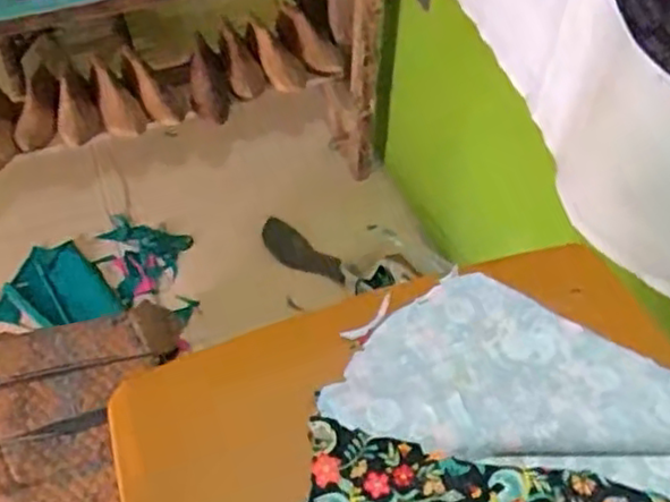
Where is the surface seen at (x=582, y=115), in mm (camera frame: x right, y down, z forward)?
(282, -155, 849)

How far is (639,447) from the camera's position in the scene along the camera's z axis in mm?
587

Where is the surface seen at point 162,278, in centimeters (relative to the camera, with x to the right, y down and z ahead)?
(-35.5, 5.6, 154.7)

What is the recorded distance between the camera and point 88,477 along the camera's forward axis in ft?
3.290

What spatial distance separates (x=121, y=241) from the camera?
1.571 m

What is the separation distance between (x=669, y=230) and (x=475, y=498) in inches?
15.34

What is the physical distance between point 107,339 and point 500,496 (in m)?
0.753

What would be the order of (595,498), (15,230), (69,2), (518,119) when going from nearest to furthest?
(595,498) < (69,2) < (518,119) < (15,230)

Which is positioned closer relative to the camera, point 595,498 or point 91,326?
point 595,498

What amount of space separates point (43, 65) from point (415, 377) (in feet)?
4.924

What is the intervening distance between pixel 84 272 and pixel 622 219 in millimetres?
1120

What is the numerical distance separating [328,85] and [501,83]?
36.4 centimetres

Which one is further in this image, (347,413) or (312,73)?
(312,73)

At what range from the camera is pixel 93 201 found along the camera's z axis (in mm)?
1674

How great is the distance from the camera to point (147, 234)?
63.23 inches

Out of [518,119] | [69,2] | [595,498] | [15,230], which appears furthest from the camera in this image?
[15,230]

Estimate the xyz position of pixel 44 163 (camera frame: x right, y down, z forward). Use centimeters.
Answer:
(-66.6, -20.0, 172.7)

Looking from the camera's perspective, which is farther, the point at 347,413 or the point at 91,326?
the point at 91,326

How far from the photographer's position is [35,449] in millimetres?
1036

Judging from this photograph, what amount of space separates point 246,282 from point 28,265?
44.5 centimetres

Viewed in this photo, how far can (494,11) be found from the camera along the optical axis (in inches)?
42.72

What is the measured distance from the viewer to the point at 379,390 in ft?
2.010

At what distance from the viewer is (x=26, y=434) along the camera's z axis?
3.456 feet
